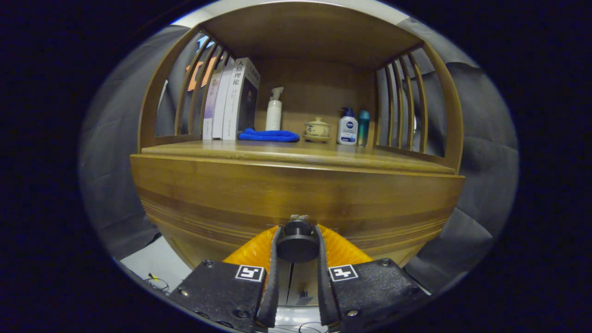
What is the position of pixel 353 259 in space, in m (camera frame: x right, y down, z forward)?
(0.035, 0.068, 0.075)

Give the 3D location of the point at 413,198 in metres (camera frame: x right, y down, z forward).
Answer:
(0.147, 0.044, 0.146)

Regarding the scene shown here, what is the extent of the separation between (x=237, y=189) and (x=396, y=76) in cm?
50.2

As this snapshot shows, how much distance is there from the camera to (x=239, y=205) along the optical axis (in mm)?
142

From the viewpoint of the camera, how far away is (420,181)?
14.3cm

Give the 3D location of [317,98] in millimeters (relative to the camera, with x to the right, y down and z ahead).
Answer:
(60, -271, 445)

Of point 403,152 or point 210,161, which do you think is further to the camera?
point 403,152

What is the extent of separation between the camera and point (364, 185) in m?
0.141

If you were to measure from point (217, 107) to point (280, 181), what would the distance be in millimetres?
314

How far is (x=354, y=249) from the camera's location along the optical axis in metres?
0.088

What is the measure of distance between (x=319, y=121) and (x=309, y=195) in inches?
12.83

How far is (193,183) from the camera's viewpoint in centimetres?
13.7

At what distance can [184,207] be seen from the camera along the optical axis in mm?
142

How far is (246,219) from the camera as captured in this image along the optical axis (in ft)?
0.475

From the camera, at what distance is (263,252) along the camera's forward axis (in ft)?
0.295

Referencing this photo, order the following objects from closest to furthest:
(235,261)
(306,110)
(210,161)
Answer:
(235,261)
(210,161)
(306,110)

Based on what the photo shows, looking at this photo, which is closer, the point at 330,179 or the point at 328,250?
the point at 328,250

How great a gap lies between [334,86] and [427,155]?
1.284ft

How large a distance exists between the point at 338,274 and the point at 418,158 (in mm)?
307

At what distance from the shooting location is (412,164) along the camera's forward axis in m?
0.151

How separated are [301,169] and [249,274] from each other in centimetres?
10.7

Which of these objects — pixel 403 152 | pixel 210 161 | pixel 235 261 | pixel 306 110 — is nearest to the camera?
pixel 235 261

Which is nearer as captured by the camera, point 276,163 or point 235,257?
point 235,257
